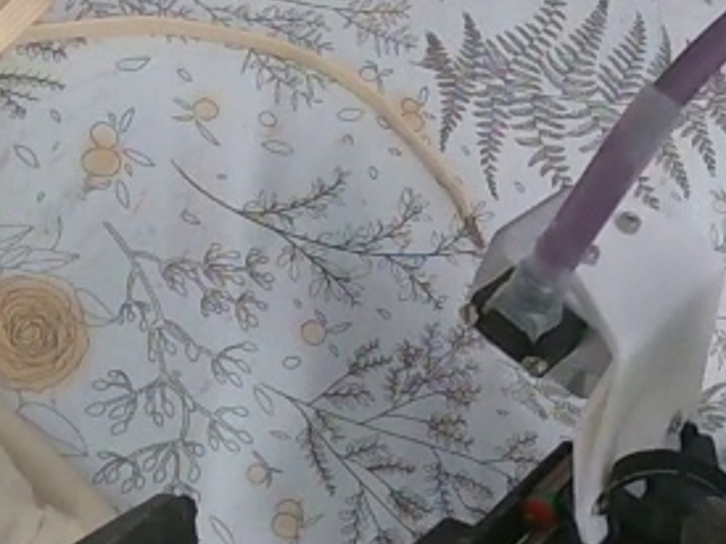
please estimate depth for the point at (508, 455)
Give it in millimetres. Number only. 380
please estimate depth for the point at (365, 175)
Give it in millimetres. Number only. 395
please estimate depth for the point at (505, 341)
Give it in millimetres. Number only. 226
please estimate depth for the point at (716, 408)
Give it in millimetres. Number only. 409
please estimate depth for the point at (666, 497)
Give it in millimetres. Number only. 243
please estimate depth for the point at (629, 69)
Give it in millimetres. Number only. 440
